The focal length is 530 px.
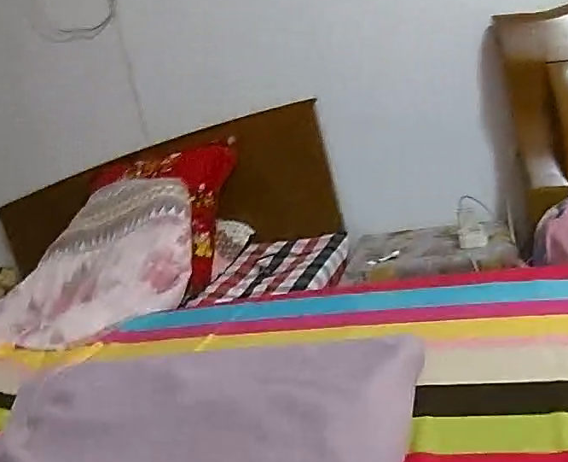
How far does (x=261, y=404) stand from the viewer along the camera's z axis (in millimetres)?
306

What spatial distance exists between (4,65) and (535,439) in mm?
2319

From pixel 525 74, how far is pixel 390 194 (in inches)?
23.16

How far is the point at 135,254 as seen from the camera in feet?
4.557

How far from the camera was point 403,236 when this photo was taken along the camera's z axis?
5.296 ft

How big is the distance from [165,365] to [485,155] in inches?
56.30

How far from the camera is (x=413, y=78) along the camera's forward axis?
158.3 centimetres

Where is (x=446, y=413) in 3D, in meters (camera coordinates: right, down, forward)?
(0.113, 0.121, 0.334)

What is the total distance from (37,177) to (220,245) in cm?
97.9

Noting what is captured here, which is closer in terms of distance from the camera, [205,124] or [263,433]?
[263,433]

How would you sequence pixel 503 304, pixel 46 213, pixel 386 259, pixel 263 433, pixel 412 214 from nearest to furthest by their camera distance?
pixel 263 433
pixel 503 304
pixel 386 259
pixel 412 214
pixel 46 213

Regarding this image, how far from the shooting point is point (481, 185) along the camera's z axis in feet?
5.238

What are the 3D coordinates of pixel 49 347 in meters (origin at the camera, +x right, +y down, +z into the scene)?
(-0.525, 0.237, 1.076)

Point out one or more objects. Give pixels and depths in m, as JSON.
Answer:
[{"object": "pants", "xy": [192, 461], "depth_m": 0.262}]

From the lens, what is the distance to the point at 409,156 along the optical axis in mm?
1645

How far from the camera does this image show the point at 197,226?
5.099ft

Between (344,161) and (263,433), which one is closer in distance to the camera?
(263,433)

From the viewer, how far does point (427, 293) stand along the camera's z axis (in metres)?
0.582
